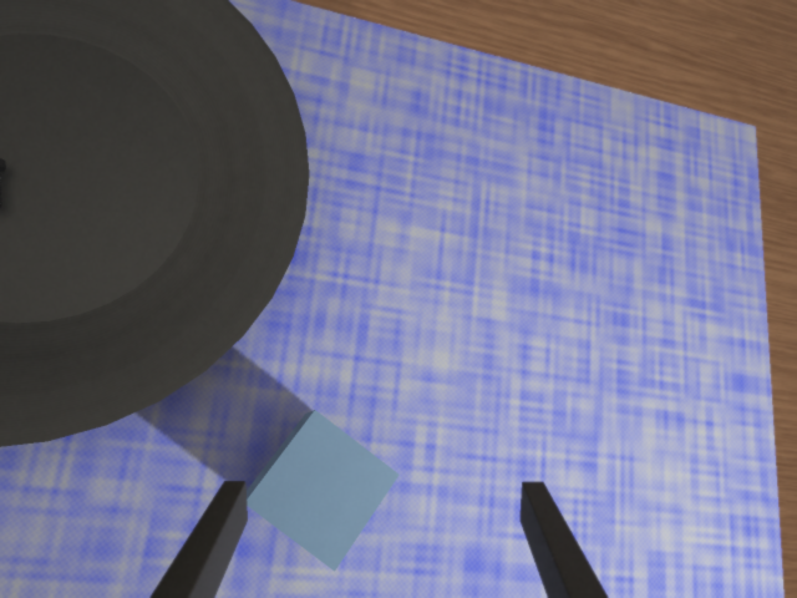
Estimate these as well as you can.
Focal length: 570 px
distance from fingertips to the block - 12.1 cm
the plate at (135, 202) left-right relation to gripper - Left
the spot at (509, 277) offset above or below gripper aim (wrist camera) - Up 1.4 cm
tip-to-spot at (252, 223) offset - Left 7.2 cm; up 4.9 cm; forward 17.9 cm
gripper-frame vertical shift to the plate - Up 6.0 cm
